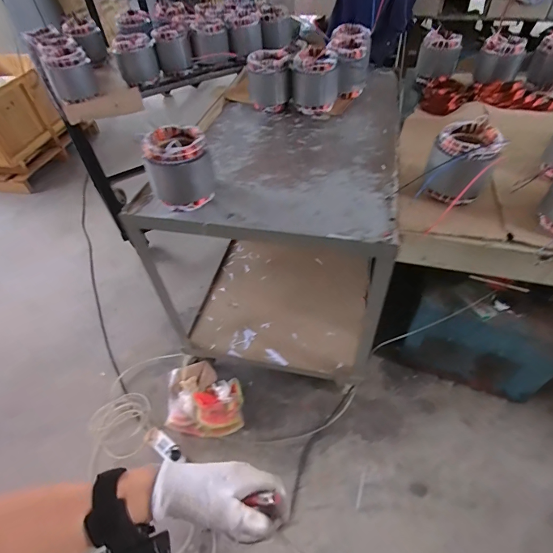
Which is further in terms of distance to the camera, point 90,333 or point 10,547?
point 90,333

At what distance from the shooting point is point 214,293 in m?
1.588

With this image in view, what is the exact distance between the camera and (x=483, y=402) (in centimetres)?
141.5

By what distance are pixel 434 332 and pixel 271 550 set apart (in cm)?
88.5

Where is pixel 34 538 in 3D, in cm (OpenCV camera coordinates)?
(-21.4, 23.1, 31.5)

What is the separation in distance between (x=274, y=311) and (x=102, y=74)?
1.323 metres

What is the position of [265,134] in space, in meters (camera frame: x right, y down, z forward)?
(-0.037, -0.496, 1.244)

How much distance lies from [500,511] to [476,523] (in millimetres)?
93

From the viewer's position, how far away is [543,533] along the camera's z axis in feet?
3.675

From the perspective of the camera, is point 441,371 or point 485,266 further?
point 441,371

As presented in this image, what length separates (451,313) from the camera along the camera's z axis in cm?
120.2

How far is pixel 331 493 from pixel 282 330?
58.7 centimetres

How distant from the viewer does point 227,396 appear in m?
1.351

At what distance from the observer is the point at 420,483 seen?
1.221 meters

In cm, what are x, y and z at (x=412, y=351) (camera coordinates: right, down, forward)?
(57.4, 31.7, 150.7)

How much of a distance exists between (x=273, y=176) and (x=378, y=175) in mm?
299

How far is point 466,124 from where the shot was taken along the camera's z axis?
3.047 ft

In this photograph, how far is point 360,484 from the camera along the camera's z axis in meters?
1.228

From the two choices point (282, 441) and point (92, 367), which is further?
point (92, 367)

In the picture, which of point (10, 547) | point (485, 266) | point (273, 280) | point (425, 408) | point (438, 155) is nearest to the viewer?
point (10, 547)

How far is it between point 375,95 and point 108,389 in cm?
165.6

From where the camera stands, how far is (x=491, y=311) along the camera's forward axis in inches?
47.40

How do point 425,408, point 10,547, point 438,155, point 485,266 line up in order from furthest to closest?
point 425,408 → point 485,266 → point 438,155 → point 10,547
